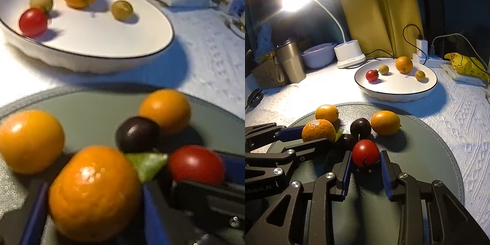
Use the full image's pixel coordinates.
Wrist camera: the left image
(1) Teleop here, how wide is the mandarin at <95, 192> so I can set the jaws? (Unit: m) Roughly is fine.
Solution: 0.04 meters
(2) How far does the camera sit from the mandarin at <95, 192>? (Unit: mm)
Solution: 104 millimeters
